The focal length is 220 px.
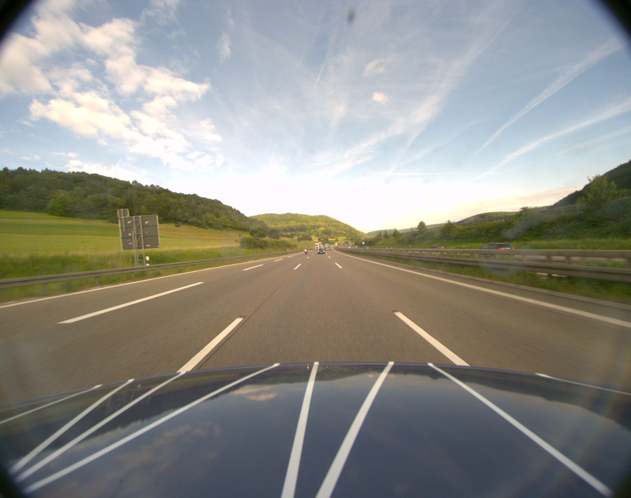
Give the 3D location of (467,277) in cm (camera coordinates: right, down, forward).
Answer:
(679, 115, 1001)

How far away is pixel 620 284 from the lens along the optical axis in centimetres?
514

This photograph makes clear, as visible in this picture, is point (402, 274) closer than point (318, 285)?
No

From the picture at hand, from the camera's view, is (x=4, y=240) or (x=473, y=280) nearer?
(x=473, y=280)

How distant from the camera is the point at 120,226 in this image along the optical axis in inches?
665

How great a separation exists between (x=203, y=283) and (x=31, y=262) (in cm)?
1123

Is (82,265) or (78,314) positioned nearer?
(78,314)

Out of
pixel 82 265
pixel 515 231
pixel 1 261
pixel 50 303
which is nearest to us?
pixel 50 303

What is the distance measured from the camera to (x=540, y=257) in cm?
718

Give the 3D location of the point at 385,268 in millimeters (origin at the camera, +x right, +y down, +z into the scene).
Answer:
(4942, 1263, 16041)

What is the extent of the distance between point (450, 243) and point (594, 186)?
3357cm

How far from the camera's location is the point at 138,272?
13.0 metres

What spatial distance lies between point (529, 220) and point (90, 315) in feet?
212

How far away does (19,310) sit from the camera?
6821mm

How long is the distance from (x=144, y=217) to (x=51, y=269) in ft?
19.0

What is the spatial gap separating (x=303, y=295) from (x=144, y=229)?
51.4ft

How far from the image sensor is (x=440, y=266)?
1310 cm

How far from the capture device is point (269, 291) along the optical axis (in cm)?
878

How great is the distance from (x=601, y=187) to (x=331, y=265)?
48.3m

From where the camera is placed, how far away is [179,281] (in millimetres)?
12284

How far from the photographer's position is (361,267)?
17280mm

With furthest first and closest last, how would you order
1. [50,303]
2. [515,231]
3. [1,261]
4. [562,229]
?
[515,231]
[562,229]
[1,261]
[50,303]

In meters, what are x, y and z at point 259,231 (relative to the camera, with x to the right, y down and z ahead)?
(-15.33, -5.33, 59.61)
